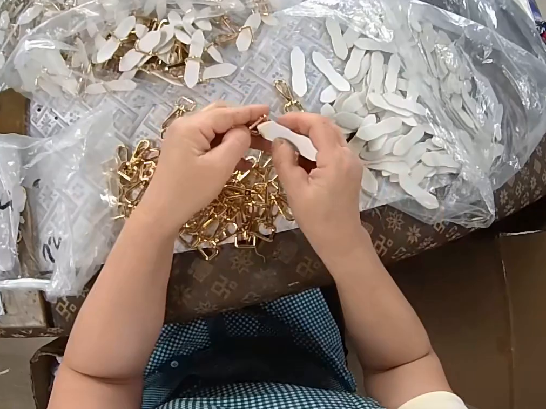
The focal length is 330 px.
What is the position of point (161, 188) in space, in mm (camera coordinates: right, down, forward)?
(-90, -12, 257)

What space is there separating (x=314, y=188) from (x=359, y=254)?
7.5 centimetres

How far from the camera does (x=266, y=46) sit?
381mm

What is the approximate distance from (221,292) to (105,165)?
0.190 meters

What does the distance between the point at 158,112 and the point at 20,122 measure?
18.5 centimetres

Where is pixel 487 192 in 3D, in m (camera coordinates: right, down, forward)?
(0.236, -0.005, 0.309)

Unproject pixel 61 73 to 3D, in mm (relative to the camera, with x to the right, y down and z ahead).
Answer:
(-250, -150, 311)

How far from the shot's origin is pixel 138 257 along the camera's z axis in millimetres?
256

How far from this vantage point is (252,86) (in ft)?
1.222

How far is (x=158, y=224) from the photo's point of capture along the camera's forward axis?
257 mm

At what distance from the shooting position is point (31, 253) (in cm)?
29.7

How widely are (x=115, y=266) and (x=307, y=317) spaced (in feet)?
1.098

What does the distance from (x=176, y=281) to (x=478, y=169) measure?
350mm

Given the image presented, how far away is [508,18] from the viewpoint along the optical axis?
0.412m

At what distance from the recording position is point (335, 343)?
19.16 inches

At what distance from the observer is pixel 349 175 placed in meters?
0.273

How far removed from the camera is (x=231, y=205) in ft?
1.133
